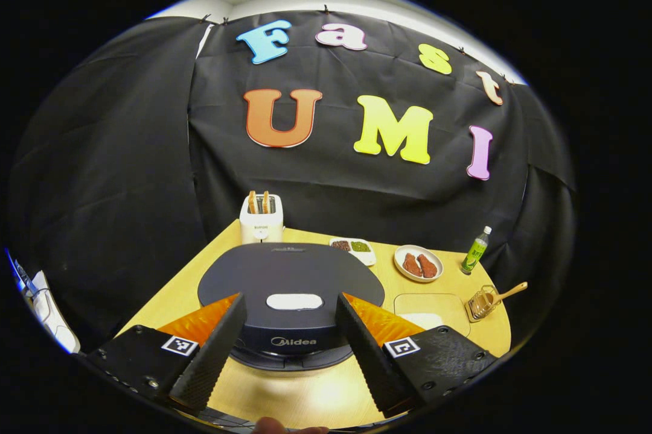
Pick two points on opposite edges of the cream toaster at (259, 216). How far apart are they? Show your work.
Real size ≈ 11.2 cm
Opposite edges: (239, 217), (283, 215)
Size in the image = √((283 − 239)² + (217 − 215)²) = 44 px
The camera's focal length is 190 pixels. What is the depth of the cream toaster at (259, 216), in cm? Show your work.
Distance = focal length × real size / size in the image = 190 × 11.2 / 44 = 48.4 cm
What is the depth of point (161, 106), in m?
0.487
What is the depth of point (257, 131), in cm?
66.3
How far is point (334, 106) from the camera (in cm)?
59.9
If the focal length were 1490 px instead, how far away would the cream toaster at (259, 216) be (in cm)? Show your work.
Distance = focal length × real size / size in the image = 1490 × 11.2 / 44 = 379.3 cm
